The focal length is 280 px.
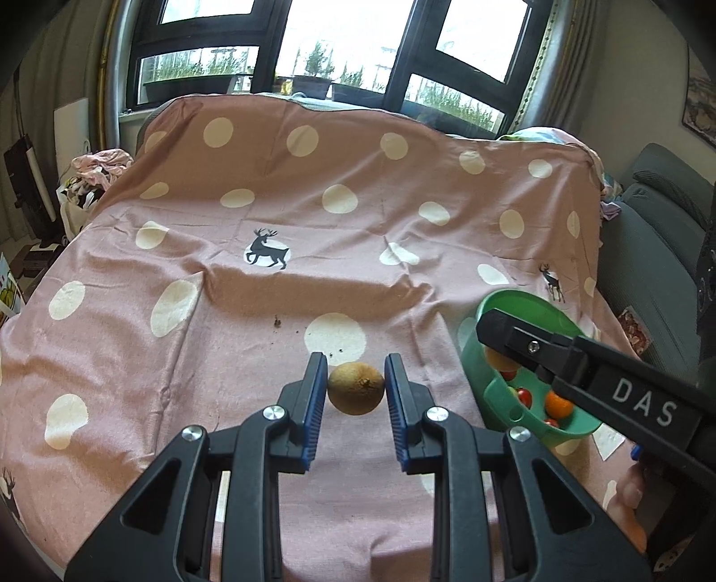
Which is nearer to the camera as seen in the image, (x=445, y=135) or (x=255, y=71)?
(x=445, y=135)

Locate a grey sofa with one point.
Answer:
(658, 251)

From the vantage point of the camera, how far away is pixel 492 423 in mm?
201

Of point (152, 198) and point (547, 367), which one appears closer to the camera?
point (547, 367)

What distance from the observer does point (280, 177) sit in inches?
19.73

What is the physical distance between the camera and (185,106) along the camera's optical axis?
0.392m

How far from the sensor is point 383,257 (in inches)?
16.15

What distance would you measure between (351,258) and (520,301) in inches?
9.72

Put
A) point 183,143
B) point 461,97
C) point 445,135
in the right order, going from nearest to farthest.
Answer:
1. point 183,143
2. point 445,135
3. point 461,97

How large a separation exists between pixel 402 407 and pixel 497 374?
15.3cm

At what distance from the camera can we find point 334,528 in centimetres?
14.9

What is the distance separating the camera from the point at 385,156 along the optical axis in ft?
1.738

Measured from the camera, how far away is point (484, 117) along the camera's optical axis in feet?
3.735

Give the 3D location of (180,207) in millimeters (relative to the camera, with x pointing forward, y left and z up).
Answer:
(407, 327, 157)

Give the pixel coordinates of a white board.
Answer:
(72, 130)

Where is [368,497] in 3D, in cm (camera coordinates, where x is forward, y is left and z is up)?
(17.3, -0.8, -16.2)

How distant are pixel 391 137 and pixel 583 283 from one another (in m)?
0.595

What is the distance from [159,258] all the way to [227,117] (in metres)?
0.348

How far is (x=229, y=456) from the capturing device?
0.207 ft
